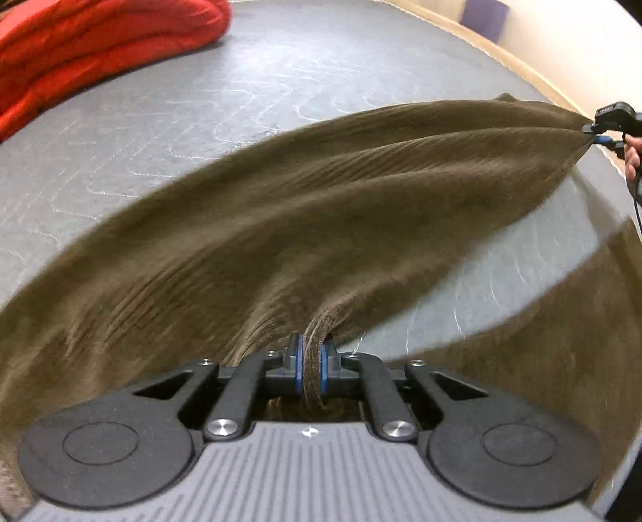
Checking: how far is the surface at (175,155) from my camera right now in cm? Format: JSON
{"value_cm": 28.7}
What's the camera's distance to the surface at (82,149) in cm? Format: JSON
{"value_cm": 28.9}
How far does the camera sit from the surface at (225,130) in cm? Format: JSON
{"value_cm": 31.2}
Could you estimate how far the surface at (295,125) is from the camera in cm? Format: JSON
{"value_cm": 32.5}
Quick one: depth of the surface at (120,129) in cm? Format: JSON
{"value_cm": 31.0}
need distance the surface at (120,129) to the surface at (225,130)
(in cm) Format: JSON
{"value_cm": 16.3}
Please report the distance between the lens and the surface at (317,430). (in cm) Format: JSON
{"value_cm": 6.3}
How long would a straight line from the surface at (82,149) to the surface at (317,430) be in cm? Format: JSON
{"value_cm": 43.8}
